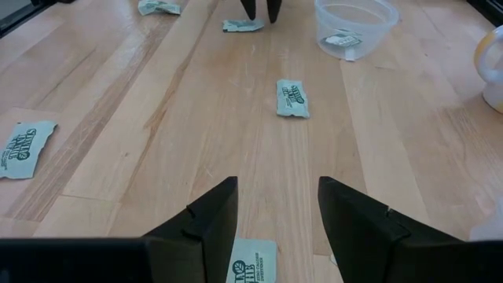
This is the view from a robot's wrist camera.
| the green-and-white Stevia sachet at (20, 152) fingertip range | 22.5 cm |
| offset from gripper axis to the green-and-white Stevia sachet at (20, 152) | left 20.1 cm; down 2.5 cm |
